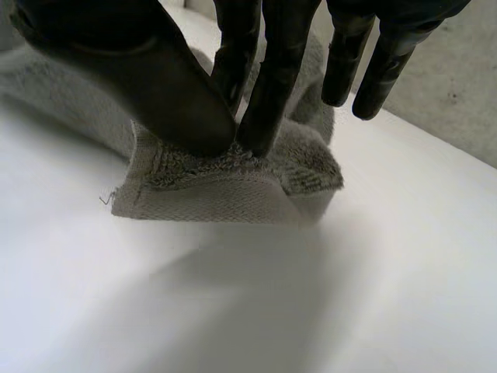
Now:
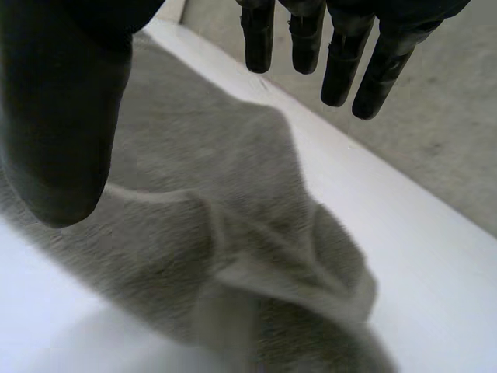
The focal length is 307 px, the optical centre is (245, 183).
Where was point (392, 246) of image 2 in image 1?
[415, 190]
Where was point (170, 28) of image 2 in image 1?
[178, 10]
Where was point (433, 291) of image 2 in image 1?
[459, 227]
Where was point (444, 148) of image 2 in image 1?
[462, 97]
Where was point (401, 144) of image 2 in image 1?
[416, 99]
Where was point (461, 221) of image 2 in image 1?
[484, 167]
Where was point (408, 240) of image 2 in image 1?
[431, 185]
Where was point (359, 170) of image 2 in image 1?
[376, 126]
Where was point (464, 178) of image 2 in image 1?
[485, 125]
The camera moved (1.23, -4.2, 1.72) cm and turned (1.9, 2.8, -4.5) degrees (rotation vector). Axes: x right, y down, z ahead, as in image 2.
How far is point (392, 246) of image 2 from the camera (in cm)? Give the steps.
Match in image 1: (415, 190)
Lens distortion: small
Corrected for the turn = (415, 190) rotated by (-1.9, -2.8, 4.5) degrees = (395, 212)
Parallax in y = 212 - 246 = -34 px
Pixels from centre = 212 - 183 = 29 px
Depth = (focal length × move down - pixels from centre × move ahead) / parallax = (307 × (-4.2) - 29 × 1.72) / (-34) = (-1289.4 - 49.88) / (-34) = -1339.28 / (-34) = 39.4 cm
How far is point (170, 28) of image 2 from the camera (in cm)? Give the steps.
Match in image 1: (178, 10)
Lens distortion: small
Corrected for the turn = (178, 10) rotated by (-1.9, -2.8, 4.5) degrees = (177, 16)
Parallax in y = 16 - 28 = -12 px
Pixels from centre = 16 - 183 = -167 px
Depth = (focal length × move down - pixels from centre × move ahead) / parallax = (307 × (-4.2) - (-167) × 1.72) / (-12) = (-1289.4 - (-287.24)) / (-12) = -1002.16 / (-12) = 83.5 cm
